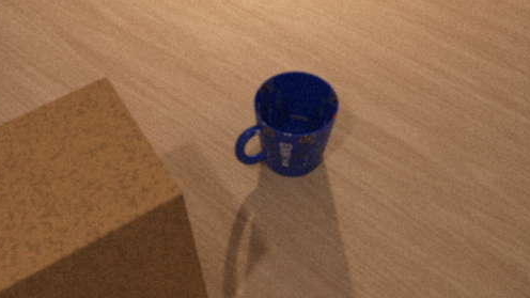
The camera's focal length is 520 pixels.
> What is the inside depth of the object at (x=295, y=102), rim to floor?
7.8 centimeters
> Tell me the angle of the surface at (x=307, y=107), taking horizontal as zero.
84°
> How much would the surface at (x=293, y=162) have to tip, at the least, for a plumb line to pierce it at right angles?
84°
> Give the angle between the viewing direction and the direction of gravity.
35°
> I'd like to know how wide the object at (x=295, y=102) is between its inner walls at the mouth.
7.7 centimeters
